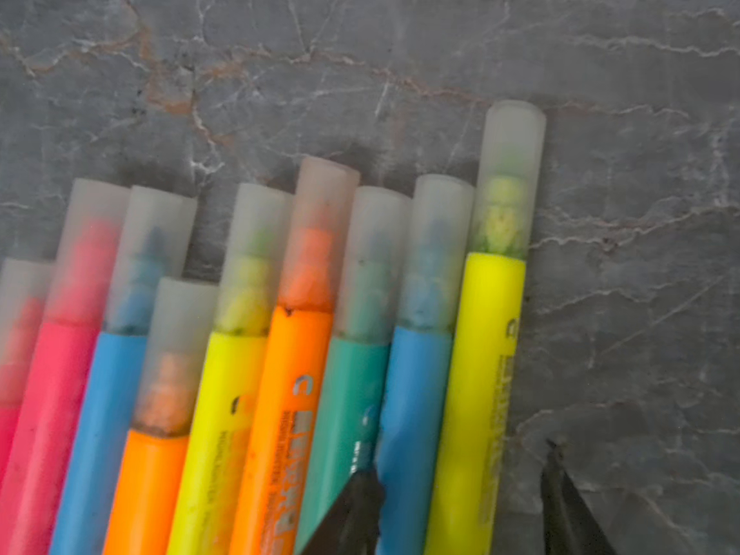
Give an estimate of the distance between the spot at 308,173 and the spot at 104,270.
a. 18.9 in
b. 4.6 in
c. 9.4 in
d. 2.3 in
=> d
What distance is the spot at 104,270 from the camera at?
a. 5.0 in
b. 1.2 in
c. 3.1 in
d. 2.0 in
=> a
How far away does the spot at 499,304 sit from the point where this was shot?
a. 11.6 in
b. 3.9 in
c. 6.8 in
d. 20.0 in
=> b
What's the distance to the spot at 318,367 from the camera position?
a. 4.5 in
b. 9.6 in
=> a
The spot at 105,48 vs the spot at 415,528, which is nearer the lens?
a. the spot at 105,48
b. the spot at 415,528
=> b
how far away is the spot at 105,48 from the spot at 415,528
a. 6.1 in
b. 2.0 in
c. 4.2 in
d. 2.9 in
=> a
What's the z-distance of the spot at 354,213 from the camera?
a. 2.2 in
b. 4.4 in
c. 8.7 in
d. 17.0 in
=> b
